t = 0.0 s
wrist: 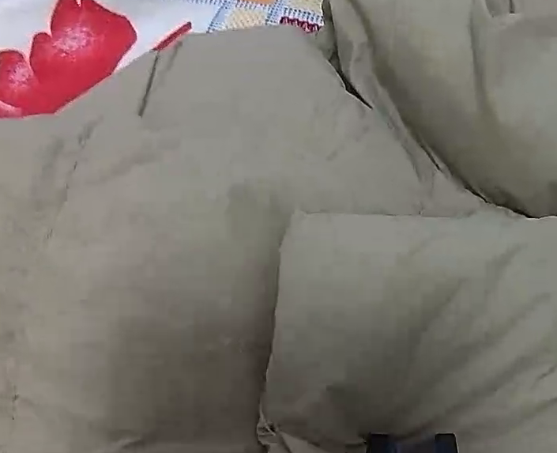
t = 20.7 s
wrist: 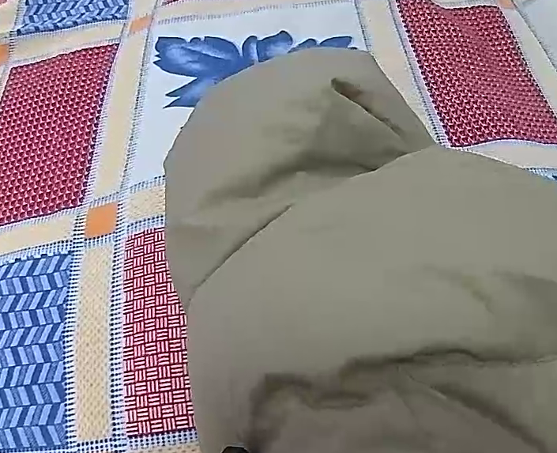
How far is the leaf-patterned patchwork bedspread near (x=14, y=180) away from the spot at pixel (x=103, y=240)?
Approximately 9.4 centimetres.

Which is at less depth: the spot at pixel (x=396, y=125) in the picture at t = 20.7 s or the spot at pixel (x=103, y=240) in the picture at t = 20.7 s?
The spot at pixel (x=396, y=125) in the picture at t = 20.7 s is nearer the lens.

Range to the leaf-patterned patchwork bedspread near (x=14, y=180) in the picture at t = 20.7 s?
Estimated at 27.6 centimetres.

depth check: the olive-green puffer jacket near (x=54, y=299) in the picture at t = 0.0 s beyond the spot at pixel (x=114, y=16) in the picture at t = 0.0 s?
no

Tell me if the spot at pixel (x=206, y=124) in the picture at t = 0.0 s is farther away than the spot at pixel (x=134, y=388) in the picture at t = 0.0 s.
yes

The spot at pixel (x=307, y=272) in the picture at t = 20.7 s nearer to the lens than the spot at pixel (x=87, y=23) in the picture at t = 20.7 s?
yes

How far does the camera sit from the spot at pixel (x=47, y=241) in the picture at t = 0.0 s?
12.0 centimetres, roughly.

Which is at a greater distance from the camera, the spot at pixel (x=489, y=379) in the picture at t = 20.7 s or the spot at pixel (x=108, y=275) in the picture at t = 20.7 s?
The spot at pixel (x=108, y=275) in the picture at t = 20.7 s, I'd say.

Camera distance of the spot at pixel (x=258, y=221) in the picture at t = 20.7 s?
13.7 centimetres, roughly.

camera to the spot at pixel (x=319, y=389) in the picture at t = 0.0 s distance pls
Depth: 10.5 centimetres.

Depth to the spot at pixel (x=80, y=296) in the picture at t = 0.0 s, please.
I'd estimate 11.3 centimetres.

